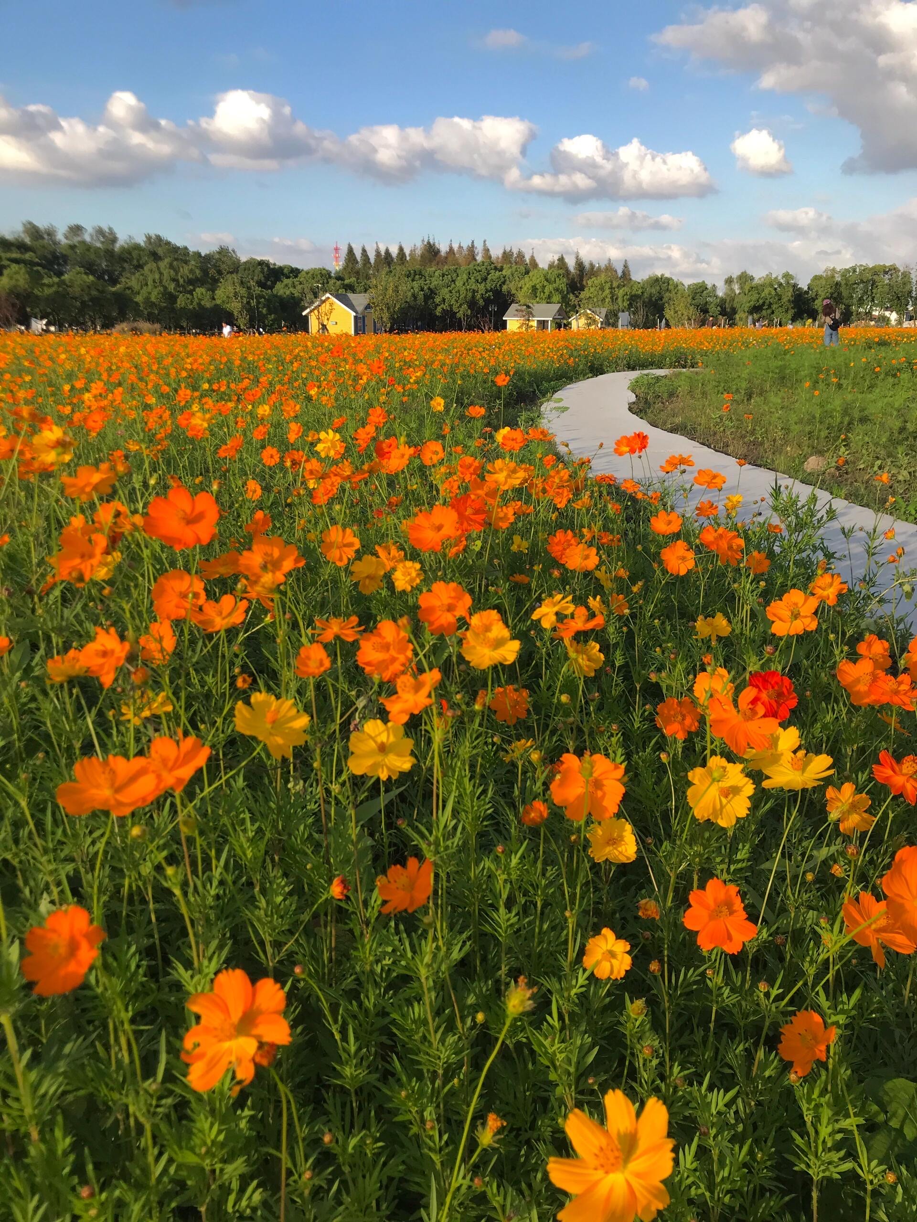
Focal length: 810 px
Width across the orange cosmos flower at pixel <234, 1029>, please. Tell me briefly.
roughly 5.8 cm

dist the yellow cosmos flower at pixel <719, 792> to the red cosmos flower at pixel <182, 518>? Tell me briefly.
I get 44.9 cm.

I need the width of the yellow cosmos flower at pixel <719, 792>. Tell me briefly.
That'd be about 5.0 cm.

